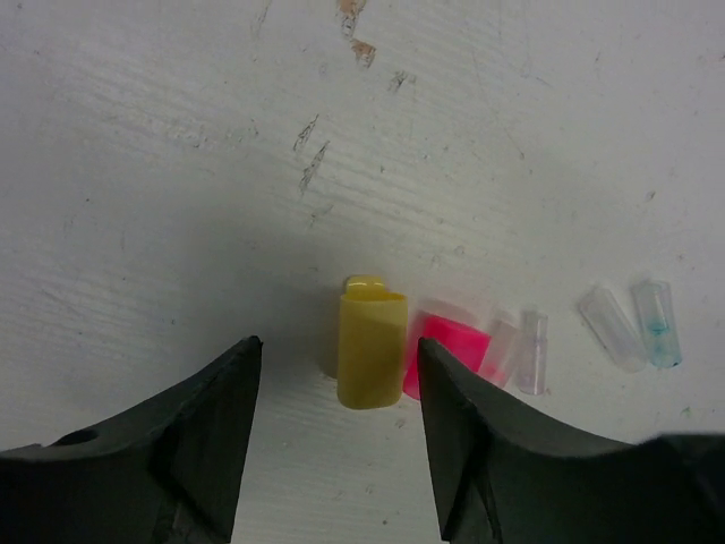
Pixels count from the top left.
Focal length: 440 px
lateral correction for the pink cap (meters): 0.043 right
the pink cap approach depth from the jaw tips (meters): 0.010
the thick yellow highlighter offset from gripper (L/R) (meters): 0.010 right
